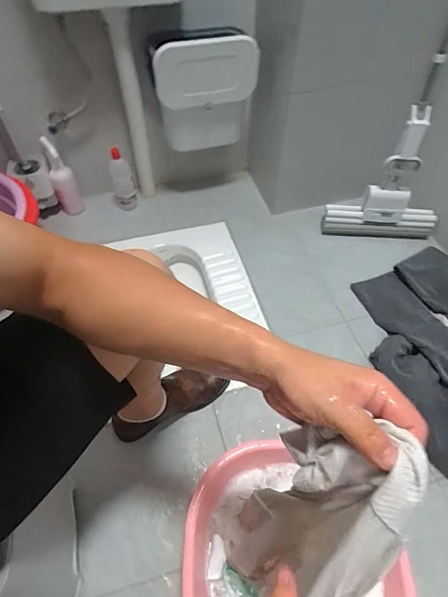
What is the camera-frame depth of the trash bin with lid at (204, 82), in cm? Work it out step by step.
Opposite edges: (204, 30), (204, 149)
Actual size across the view ≈ 30.3 cm
Size in pixels = 149 - 30 = 119 px
Focal length ≈ 360 px
Depth = focal length * actual size / size in pixels = 360 * 30.3 / 119 = 91.7 cm
